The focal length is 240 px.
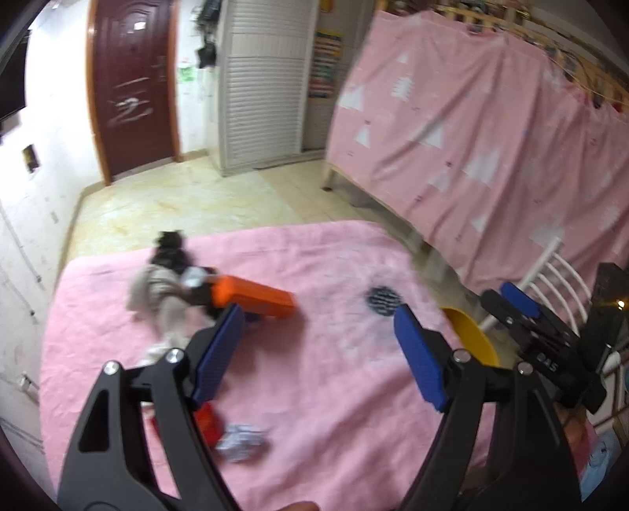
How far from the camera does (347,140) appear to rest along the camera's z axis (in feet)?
5.093

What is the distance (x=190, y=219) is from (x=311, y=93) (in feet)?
4.988

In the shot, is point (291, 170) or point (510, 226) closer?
point (510, 226)

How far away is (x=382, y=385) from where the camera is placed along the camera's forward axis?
21.0 cm

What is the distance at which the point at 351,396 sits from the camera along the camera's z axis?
20.2 centimetres

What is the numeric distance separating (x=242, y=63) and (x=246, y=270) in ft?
5.895

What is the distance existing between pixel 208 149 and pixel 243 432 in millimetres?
2457

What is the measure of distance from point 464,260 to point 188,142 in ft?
8.397

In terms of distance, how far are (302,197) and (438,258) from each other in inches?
42.68

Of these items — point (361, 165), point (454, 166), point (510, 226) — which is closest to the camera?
point (510, 226)

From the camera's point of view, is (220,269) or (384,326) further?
(220,269)

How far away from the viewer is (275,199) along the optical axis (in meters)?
1.776

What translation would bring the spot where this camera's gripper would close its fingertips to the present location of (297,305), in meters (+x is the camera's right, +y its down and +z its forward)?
(-0.024, 0.034, 0.154)

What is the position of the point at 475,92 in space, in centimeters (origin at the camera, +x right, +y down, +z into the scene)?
(81.1, -80.5, 85.1)

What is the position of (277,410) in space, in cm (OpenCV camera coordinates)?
(-3.9, 15.5, 19.1)

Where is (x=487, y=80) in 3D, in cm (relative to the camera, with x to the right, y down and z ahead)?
(85.9, -85.1, 77.1)

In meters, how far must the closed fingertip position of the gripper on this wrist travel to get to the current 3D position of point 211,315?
0.128

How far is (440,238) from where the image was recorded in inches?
46.78

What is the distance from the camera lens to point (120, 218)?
140.3 cm

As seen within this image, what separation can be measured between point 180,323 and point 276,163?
2.157 meters

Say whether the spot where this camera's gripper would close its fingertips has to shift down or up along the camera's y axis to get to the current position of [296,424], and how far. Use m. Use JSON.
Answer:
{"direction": "down", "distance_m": 0.130}

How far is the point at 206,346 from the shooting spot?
0.253ft

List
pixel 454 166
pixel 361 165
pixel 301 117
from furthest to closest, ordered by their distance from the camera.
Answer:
pixel 301 117, pixel 361 165, pixel 454 166

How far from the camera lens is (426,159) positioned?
1188 millimetres

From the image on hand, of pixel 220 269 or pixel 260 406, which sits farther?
pixel 220 269

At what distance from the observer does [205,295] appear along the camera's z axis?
212 mm

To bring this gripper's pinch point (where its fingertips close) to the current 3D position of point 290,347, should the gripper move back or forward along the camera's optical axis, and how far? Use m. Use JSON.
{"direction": "forward", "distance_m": 0.114}
